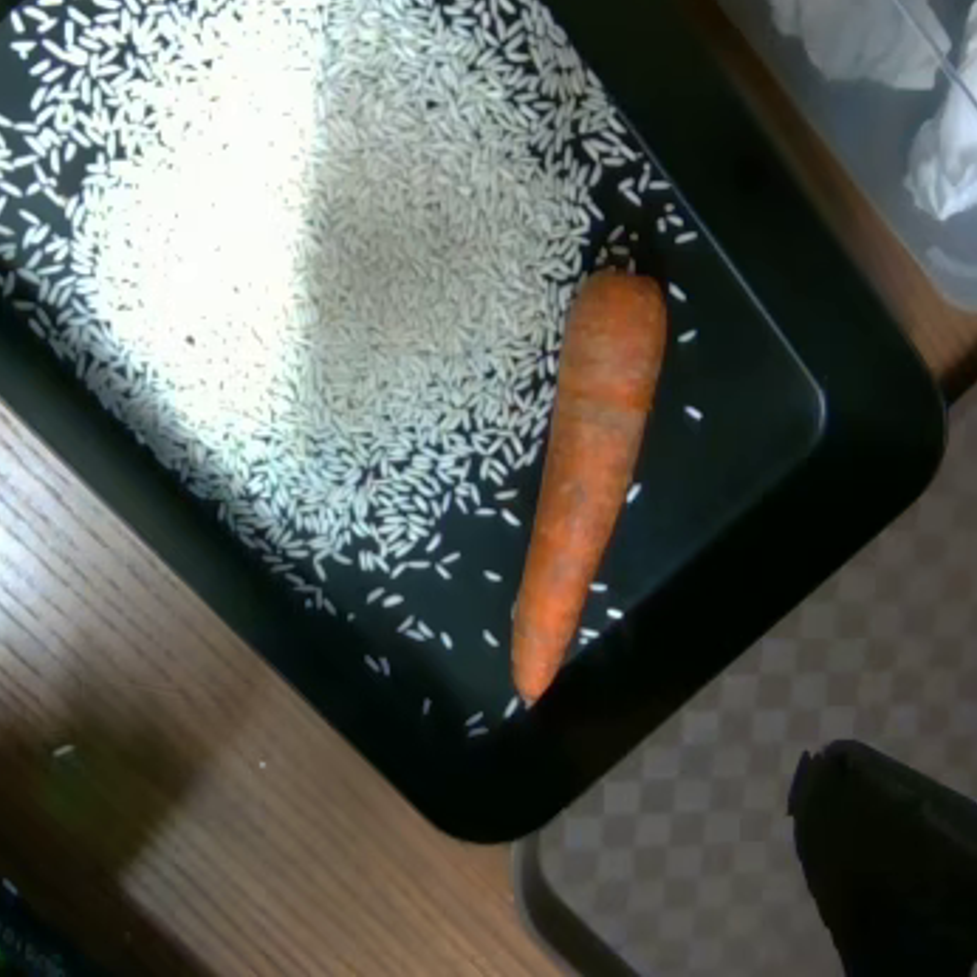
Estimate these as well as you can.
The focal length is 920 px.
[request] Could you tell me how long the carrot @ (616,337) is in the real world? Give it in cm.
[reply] Roughly 12.8 centimetres.
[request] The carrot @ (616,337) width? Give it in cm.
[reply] Roughly 2.3 centimetres.
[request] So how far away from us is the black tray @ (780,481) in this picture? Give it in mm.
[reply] Roughly 292 millimetres.
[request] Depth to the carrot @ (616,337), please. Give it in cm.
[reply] Roughly 24.9 centimetres.
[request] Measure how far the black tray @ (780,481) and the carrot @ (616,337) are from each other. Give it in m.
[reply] Roughly 0.087 metres.
